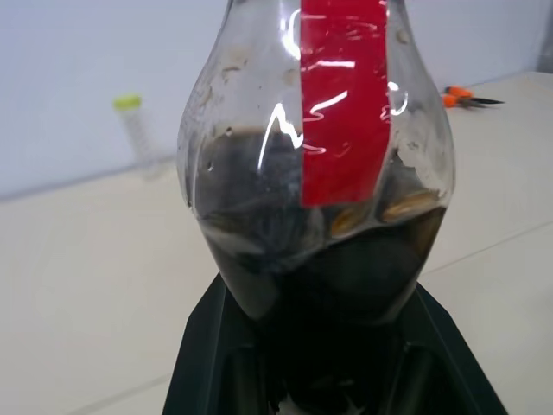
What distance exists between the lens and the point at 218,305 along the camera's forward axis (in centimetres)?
6.9

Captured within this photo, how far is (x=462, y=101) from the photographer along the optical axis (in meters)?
0.589

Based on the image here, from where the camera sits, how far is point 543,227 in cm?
28.6

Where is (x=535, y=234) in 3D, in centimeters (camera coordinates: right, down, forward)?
(21.6, 2.1, 27.9)

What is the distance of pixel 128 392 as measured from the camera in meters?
0.202

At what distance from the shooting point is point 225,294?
7.1cm

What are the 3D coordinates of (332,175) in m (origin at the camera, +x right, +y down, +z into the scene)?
(0.010, -0.006, 0.061)

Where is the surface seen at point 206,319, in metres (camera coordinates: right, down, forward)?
(-0.014, 0.022, 0.066)

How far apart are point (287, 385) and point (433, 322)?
1.26 inches

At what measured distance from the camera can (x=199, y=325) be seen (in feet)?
0.215

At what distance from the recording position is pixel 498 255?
0.262m

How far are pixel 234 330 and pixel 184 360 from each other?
0.40 inches

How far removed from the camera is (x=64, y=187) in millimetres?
471

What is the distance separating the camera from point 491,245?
10.72 inches
